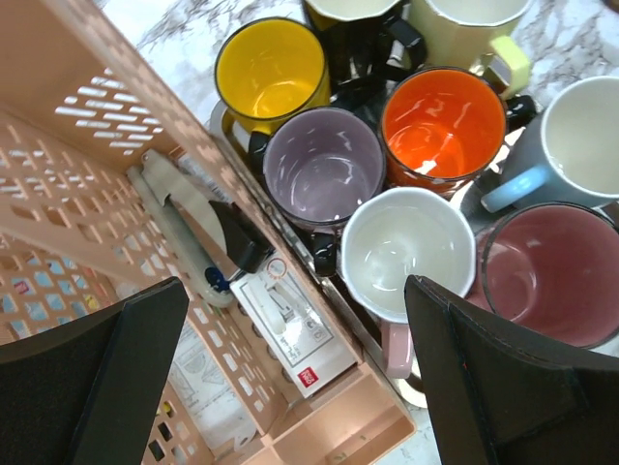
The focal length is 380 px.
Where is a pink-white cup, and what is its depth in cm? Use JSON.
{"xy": [406, 254], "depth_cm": 26.5}
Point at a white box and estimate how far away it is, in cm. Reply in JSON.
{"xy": [290, 329], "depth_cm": 30.2}
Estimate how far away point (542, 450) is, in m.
0.066
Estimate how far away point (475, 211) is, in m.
0.342
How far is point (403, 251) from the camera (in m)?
0.267
